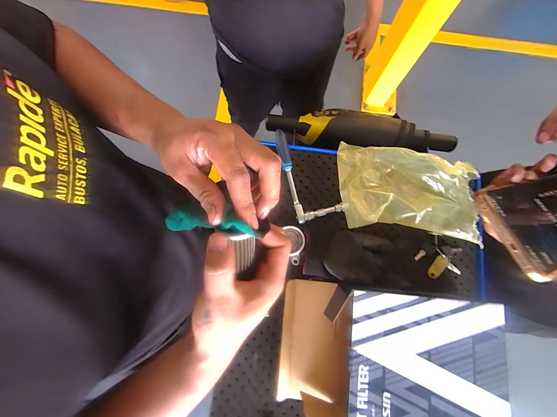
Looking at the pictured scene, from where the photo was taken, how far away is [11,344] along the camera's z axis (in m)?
0.154

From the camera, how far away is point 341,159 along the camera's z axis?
0.465 meters

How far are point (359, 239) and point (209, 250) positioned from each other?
1.035ft

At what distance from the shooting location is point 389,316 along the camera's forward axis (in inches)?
13.68

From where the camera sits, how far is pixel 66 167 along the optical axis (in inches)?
7.45

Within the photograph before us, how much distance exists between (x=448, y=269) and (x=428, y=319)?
0.456 feet

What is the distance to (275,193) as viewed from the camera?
208 mm

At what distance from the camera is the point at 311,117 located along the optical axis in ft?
1.748

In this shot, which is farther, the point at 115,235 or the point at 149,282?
the point at 149,282

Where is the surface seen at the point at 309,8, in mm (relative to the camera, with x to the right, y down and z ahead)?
(62, -402, 476)

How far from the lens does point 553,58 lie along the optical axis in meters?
1.584

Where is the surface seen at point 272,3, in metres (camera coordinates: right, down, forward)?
(-0.012, -0.394, 0.455)

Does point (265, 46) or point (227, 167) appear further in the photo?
point (265, 46)

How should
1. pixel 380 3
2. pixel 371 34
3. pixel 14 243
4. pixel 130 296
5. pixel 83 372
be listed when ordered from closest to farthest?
pixel 14 243
pixel 83 372
pixel 130 296
pixel 380 3
pixel 371 34

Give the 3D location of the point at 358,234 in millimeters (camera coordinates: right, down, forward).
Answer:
(148, 48, 436)

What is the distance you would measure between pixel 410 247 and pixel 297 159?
0.911ft

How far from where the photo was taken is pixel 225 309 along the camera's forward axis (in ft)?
0.660

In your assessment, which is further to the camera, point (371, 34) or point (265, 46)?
point (371, 34)

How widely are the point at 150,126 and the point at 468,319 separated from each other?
490 millimetres

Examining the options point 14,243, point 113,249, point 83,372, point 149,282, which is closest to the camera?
point 14,243

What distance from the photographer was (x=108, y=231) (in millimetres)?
230

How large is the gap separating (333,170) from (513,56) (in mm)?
2147

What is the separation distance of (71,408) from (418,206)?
50.2 centimetres
